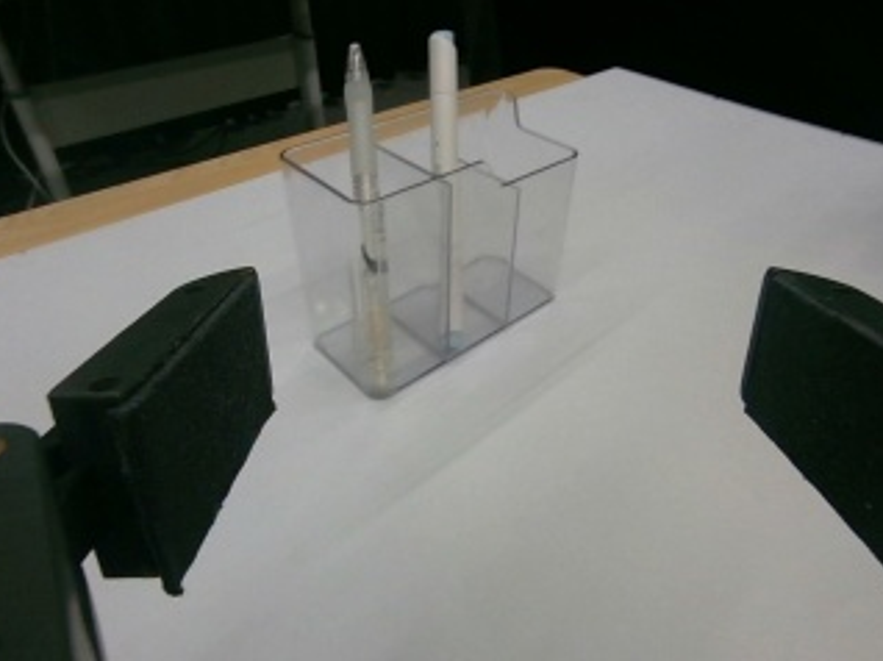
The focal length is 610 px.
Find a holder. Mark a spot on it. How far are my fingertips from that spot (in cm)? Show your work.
Where the fingertips would meet: at (517, 339), depth ≈ 11.2 cm
Holder: at (465, 226), depth ≈ 25.7 cm
Ahead = object depth − fingertip depth = 25.7 − 11.2 = 14.5 cm
Right of the fingertips ≈ -0.9 cm
Down from the fingertips ≈ -4.5 cm
Straight-line distance = √(ahead² + right² + down²) = √(14.5² + (-0.9)² + (-4.5)²) = 15.2 cm
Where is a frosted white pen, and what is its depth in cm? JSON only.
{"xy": [370, 270], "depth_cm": 23.6}
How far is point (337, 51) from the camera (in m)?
2.418
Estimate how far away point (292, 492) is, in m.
0.241
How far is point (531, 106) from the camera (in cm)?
59.2
